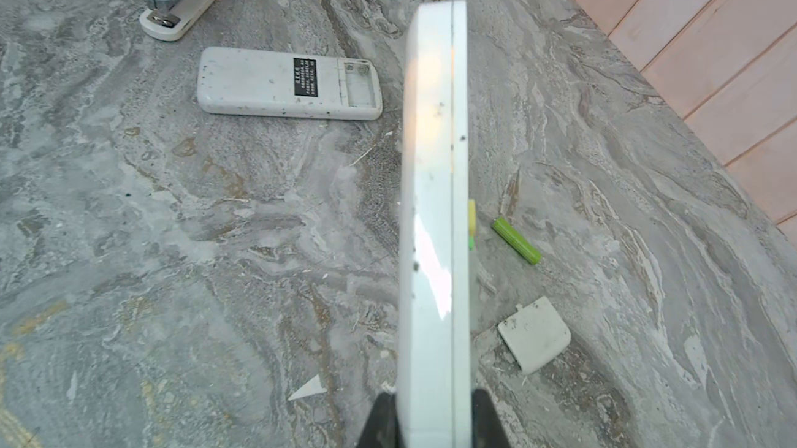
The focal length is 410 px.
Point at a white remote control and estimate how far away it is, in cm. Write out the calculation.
Position in the image: (247, 83)
Endpoints: (198, 79), (379, 88)
Size in the image = √((379 − 198)² + (88 − 79)²) = 181 px
Actual size ≈ 13.2 cm
Distance from the camera = focal length × actual size / size in the image = 410 × 13.2 / 181 = 29.9 cm
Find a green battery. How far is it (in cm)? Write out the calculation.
Position in the image: (509, 234)
Endpoints: (495, 220), (538, 261)
Size in the image = √((538 − 495)² + (261 − 220)²) = 59 px
Actual size ≈ 4.4 cm
Distance from the camera = focal length × actual size / size in the image = 410 × 4.4 / 59 = 30.6 cm
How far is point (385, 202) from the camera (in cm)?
30.6
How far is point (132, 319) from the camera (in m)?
0.22
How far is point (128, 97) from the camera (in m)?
0.28
